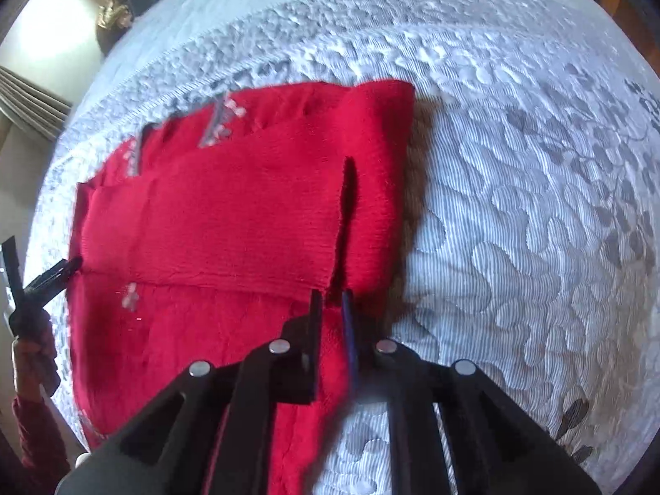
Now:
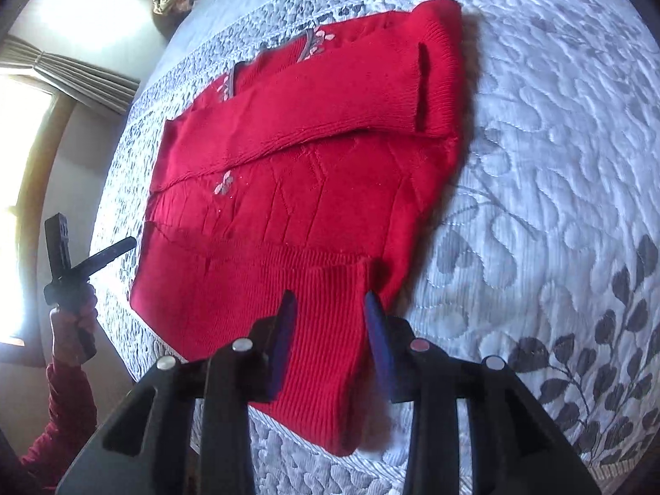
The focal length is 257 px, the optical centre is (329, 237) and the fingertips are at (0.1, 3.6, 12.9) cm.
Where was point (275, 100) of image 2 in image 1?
[173, 203]
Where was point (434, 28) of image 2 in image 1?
[371, 134]
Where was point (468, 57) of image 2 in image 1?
[412, 186]
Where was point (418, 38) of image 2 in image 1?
[348, 148]
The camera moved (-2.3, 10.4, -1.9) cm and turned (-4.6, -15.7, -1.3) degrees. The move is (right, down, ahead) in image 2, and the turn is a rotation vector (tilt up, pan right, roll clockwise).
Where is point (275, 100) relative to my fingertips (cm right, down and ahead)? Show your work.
Match in image 1: (173, 203)
Lens distortion: too large to triangulate
Depth by eye ≈ 25.5 cm
Right of the camera ≈ -6.2 cm
Down from the camera ≈ -15.4 cm
From the fingertips = (right, down, depth) - fingertips = (-6.2, -15.4, 25.5) - (0.1, 3.6, 12.9) = (-6.3, -19.0, 12.6) cm
Between the fingers? no
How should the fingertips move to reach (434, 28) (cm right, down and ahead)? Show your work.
Match in image 1: (371, 134)
Lens distortion: too large to triangulate
Depth by eye ≈ 14.4 cm
Right of the camera ≈ 8.6 cm
Down from the camera ≈ -17.2 cm
From the fingertips = (right, down, depth) - fingertips = (8.6, -17.2, 14.4) - (0.1, 3.6, 12.9) = (8.5, -20.8, 1.5) cm
Between the fingers? no
